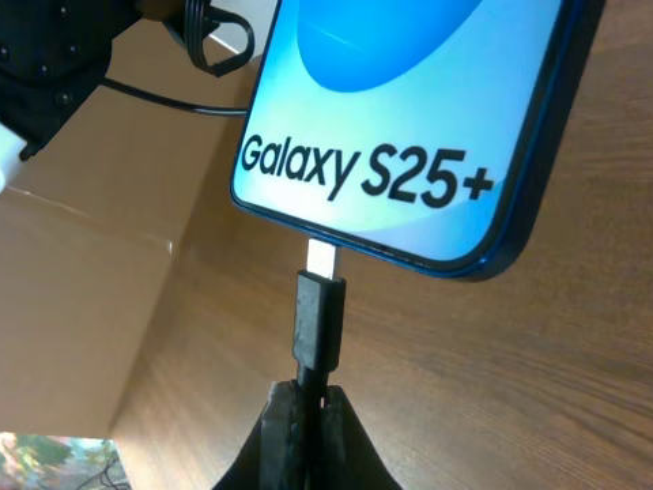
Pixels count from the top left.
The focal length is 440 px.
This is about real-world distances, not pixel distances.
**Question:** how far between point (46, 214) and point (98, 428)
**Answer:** 42 cm

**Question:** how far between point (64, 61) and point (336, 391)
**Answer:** 17 cm

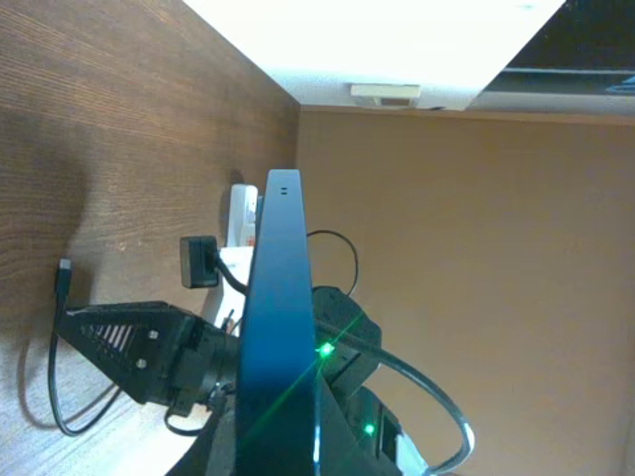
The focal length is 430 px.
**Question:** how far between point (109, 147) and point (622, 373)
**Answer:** 109 cm

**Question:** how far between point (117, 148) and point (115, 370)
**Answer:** 19 cm

